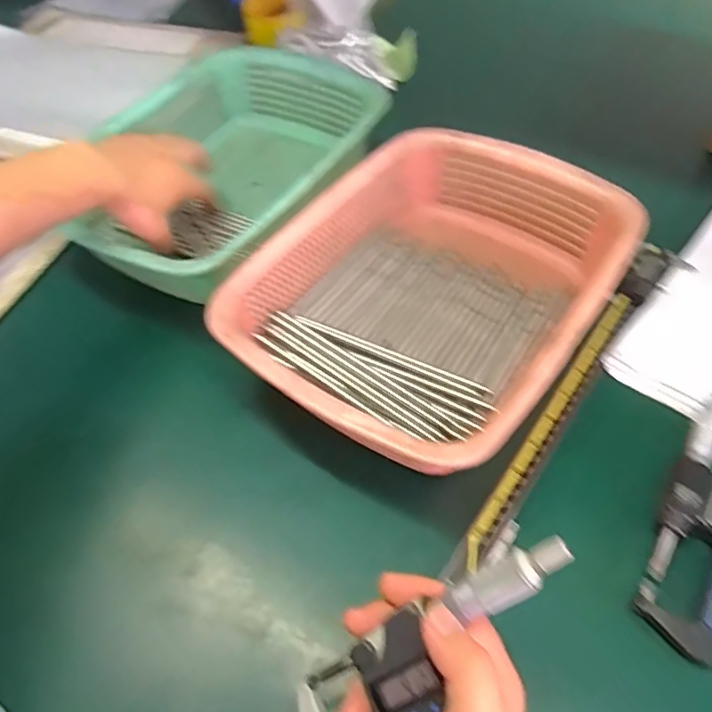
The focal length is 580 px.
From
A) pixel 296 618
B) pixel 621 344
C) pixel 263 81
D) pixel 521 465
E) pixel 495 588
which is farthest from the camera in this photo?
pixel 263 81

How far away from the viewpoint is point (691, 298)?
47.8 centimetres

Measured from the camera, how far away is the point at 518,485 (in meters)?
0.383

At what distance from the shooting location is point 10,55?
0.733 metres

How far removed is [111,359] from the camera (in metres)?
0.487

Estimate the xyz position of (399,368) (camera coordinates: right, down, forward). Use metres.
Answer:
(0.031, 0.009, 0.419)

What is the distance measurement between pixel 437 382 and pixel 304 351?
0.323ft

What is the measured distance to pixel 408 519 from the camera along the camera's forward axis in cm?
37.9

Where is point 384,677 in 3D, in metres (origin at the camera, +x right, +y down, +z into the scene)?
(0.013, 0.146, 0.263)

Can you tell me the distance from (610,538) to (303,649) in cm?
24.9

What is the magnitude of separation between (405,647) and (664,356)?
0.309m

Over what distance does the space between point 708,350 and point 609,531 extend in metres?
0.158

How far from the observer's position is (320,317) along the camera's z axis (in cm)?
46.6

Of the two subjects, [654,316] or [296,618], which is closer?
[296,618]

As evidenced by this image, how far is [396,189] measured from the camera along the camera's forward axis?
539 millimetres

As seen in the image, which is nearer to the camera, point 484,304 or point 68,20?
point 484,304

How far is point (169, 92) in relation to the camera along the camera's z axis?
573 millimetres

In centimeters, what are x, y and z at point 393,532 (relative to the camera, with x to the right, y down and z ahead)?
(2.4, 11.4, 37.4)

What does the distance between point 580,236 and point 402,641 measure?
0.364 meters

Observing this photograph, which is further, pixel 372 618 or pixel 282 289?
pixel 282 289

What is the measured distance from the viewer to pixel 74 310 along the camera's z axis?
1.648 feet

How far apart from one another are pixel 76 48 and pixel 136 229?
1.440 feet

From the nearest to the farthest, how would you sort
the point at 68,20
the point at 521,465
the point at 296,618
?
1. the point at 296,618
2. the point at 521,465
3. the point at 68,20
